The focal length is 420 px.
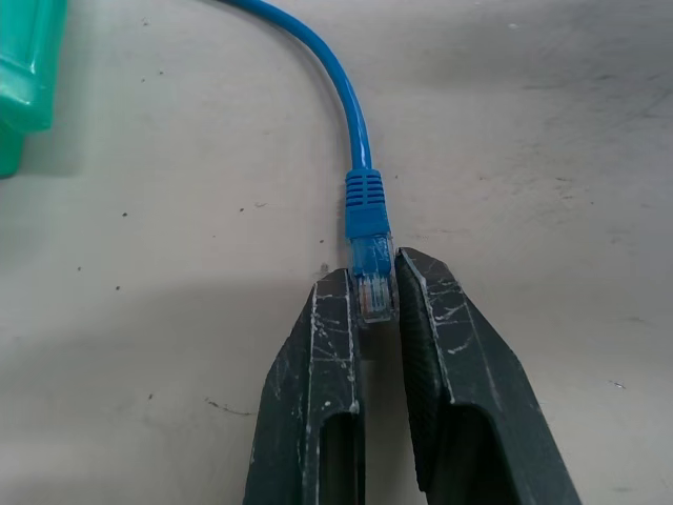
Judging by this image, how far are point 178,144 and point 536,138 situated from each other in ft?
0.339

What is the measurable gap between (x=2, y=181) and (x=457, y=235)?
129 millimetres

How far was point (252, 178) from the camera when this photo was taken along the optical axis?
11.5cm

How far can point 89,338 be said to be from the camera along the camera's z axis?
3.87 inches

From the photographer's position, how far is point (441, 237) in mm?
103

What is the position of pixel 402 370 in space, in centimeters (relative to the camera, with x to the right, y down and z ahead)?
(1.4, 2.5, 9.0)

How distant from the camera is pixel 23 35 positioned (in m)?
0.113

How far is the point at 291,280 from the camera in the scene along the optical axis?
10.0 cm

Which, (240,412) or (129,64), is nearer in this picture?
(240,412)

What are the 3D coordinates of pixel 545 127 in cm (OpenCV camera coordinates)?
(6.0, -3.6, 11.8)

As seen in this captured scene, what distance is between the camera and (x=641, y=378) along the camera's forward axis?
0.088 meters

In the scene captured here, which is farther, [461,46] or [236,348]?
[461,46]

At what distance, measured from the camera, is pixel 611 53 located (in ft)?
0.430

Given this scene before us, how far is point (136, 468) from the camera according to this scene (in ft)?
0.279

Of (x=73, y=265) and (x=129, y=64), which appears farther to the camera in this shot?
(x=129, y=64)

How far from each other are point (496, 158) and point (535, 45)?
0.049 metres

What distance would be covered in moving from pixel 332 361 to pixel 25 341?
0.268 feet

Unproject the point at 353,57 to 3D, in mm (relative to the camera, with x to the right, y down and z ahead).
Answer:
(6, -63, 132)

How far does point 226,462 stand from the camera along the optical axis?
85 mm

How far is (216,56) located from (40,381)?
108 mm

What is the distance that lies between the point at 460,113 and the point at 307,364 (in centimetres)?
9.0

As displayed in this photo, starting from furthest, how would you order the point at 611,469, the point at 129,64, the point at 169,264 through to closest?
the point at 129,64 → the point at 169,264 → the point at 611,469

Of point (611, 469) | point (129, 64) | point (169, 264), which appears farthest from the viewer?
point (129, 64)
